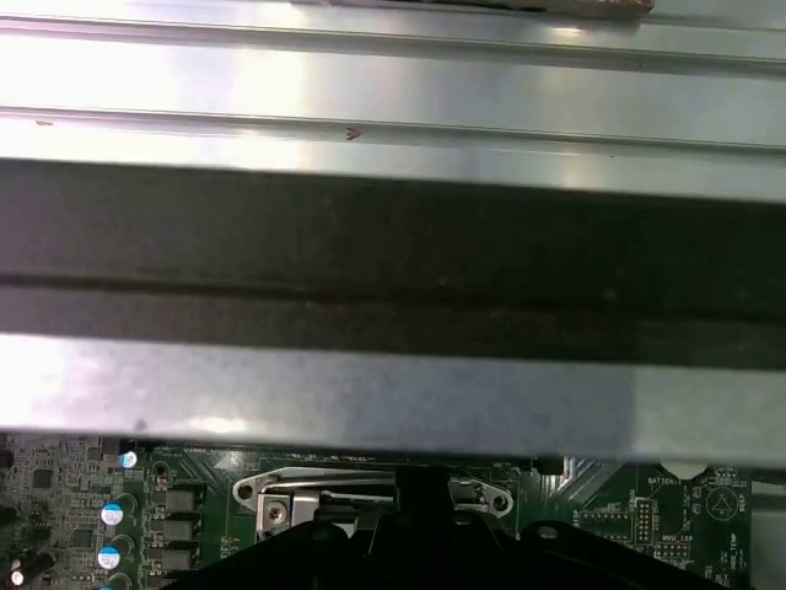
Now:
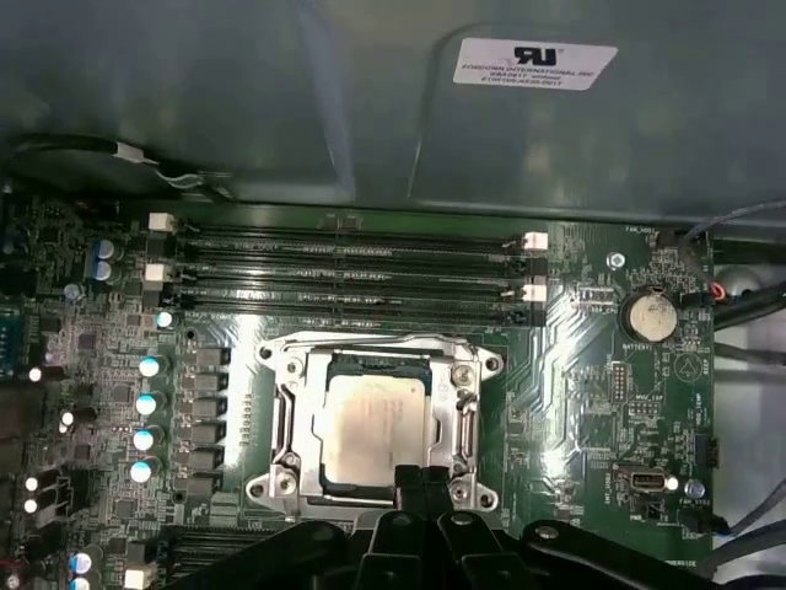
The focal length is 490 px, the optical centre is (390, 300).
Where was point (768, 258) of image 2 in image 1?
out of view
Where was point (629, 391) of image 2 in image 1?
[655, 531]
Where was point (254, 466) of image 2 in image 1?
out of view
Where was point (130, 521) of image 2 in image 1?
out of view
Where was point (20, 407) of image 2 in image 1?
out of view
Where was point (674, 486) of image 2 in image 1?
out of view
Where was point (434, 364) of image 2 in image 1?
hidden
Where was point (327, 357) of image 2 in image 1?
[314, 501]
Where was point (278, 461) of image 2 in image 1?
out of view
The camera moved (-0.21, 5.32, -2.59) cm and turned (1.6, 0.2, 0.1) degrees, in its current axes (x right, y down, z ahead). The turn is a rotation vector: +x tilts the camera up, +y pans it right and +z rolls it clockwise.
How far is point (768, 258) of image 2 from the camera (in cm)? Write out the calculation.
Same point in image 1: out of view, so can't triangulate
Estimated depth ≈ 22.5 cm
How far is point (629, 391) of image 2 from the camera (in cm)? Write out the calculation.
Same point in image 1: (655, 531)
Lens distortion: small
Without the rotation = (655, 531) rotated by (-1.6, -0.2, -0.1) degrees = (657, 547)
Disparity in y = 547 - 391 = 156 px
Pixels from centre = 547 - 300 = 247 px
Depth = (focal length × move down - pixels from centre × move ahead) / disparity = (490 × 5.32 - 247 × (-2.59)) / 156 = (2606.8 - (-639.73)) / 156 = 3246.53 / 156 = 20.8 cm
